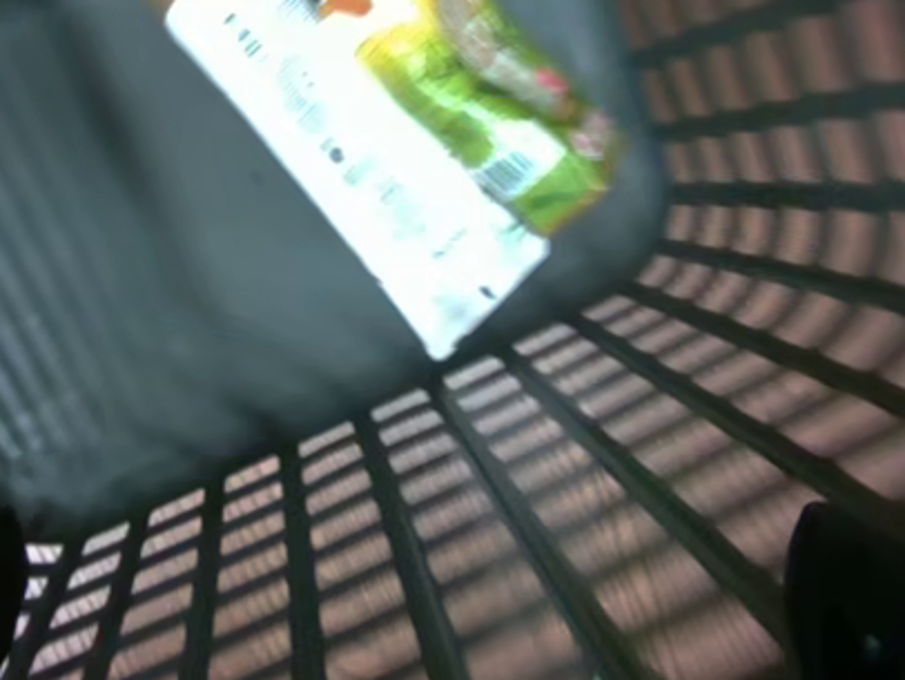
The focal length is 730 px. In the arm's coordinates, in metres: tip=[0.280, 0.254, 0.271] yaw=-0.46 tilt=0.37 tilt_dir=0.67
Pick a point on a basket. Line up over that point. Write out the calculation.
Basket: pixel (808, 333)
Spot straight below the gripper: (303, 296)
Offset right in the image ≈ 0.159 m
Offset up in the image ≈ 0.003 m
Image right, in the arm's axes = (cos(yaw), sin(yaw)) = (cos(-0.46), sin(-0.46)) = (0.896, -0.444)
Image up, in the arm's axes = (-sin(yaw), cos(yaw)) = (0.444, 0.896)
Move = offset right · image right + offset up · image up = 0.159 · (0.896, -0.444) + 0.003 · (0.444, 0.896) = (0.144, -0.068) m
Target = tip + move = (0.280, 0.254) + (0.144, -0.068) = (0.424, 0.186) m
Distance to move = √(0.144² + (-0.068)²) = 0.159 m
Already lined up (within 0.02 m)? 0.159 ≥ 0.02, so no
